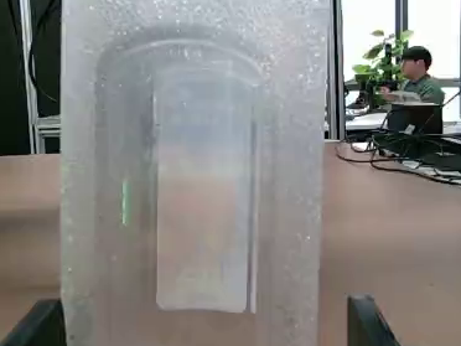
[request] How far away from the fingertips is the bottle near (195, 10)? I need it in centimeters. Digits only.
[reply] 9.2
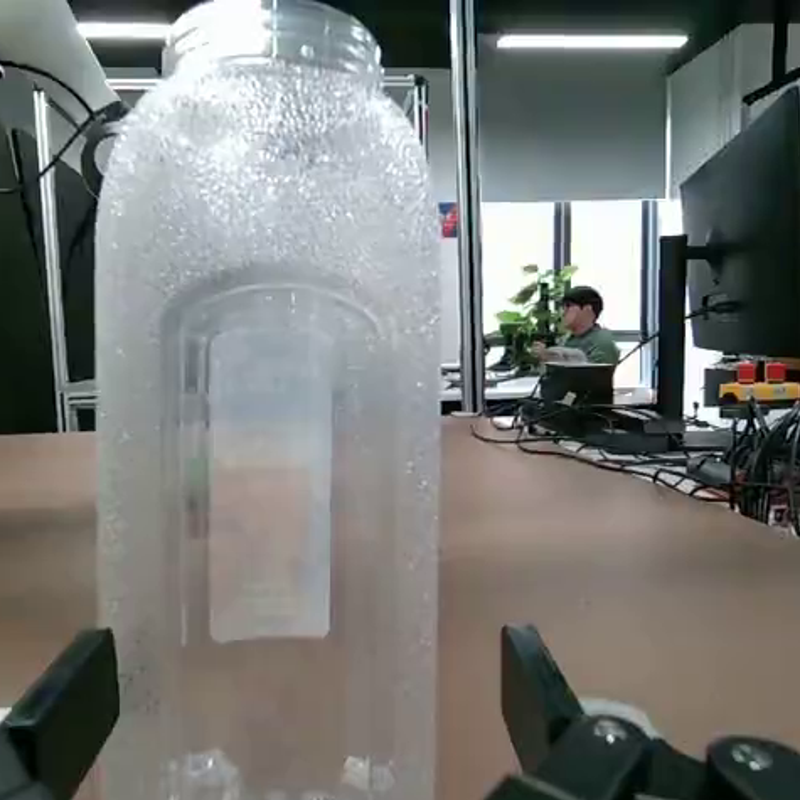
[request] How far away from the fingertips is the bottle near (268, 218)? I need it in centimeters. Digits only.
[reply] 9.7
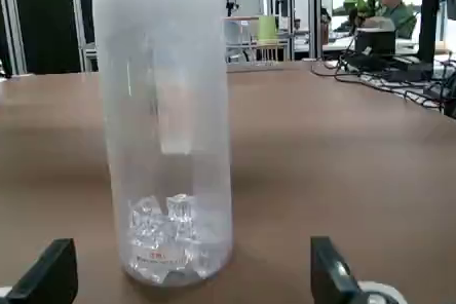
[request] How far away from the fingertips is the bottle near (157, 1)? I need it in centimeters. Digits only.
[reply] 14.2
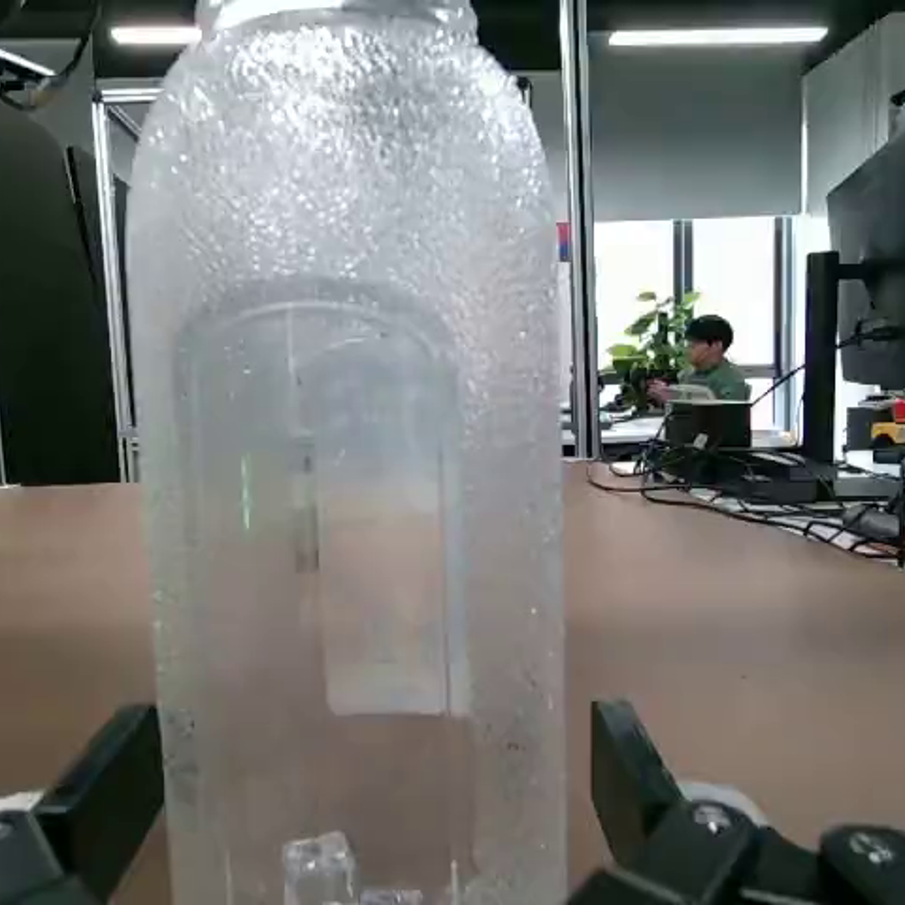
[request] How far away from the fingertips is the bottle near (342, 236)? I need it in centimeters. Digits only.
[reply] 9.8
